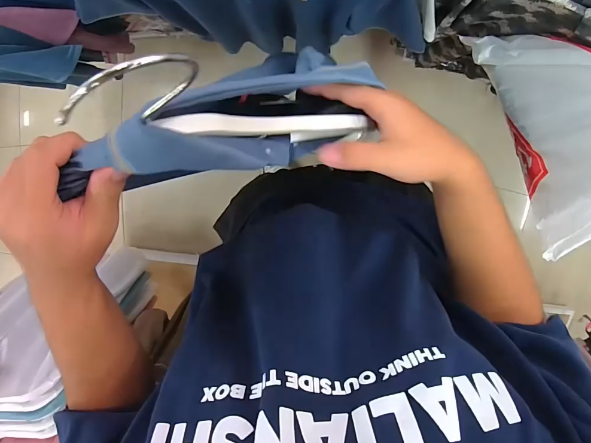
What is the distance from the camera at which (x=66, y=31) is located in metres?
0.520

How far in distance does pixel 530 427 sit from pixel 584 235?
0.360 metres

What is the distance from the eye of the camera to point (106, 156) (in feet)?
0.568

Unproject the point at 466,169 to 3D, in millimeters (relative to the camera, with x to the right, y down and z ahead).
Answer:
(150, -49, 300)

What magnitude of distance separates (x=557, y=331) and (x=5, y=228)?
46.9cm

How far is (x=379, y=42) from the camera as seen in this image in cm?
119.8

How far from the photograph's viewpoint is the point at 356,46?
3.941ft

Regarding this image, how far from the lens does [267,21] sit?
0.712 meters

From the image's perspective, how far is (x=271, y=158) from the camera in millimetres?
261

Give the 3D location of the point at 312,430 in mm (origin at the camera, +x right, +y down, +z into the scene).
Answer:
(11, 117, 185)

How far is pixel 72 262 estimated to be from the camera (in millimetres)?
206

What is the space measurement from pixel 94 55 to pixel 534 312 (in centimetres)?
113.0

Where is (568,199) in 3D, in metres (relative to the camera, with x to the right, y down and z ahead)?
(0.378, -0.045, 0.411)

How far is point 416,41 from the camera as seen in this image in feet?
1.752

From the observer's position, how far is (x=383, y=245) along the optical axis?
352 millimetres
